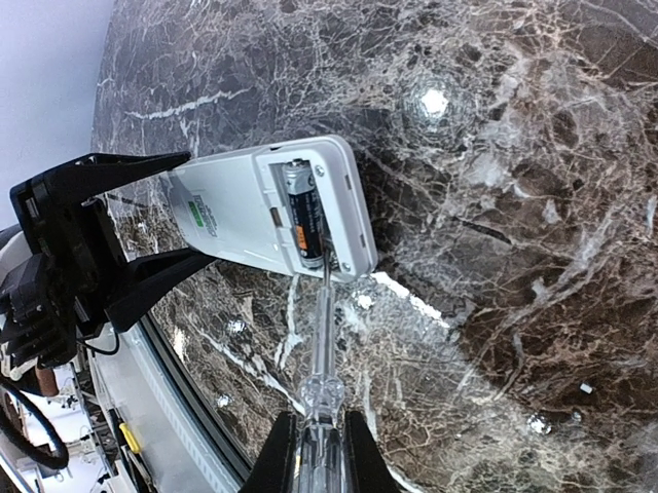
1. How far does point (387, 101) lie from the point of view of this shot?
roughly 12.1 centimeters
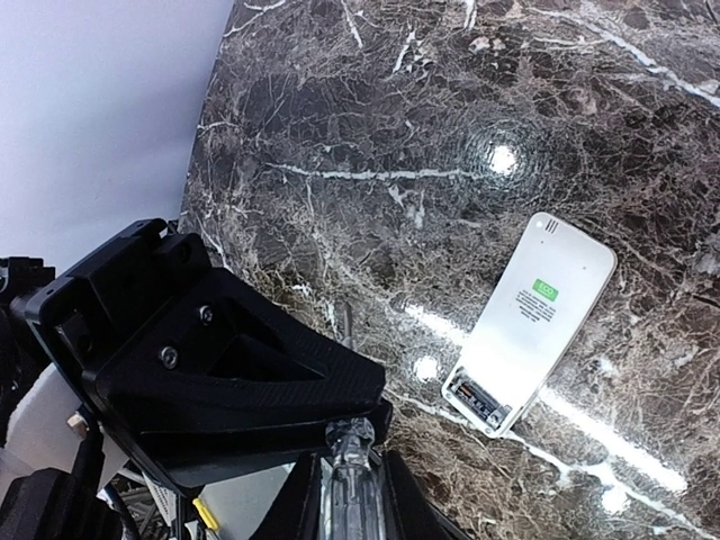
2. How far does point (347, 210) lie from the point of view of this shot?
roughly 32.9 centimeters
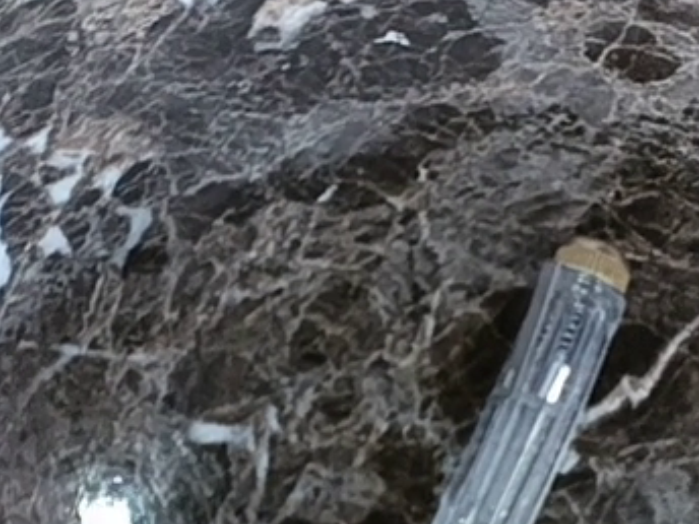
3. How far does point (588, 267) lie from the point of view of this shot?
roughly 10.7 centimeters
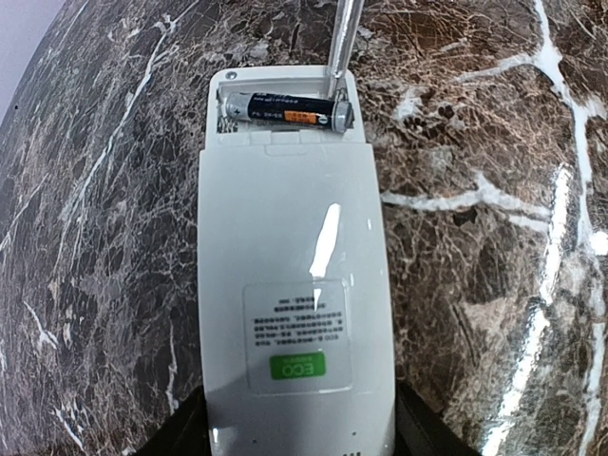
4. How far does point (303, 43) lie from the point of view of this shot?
roughly 13.6 centimeters
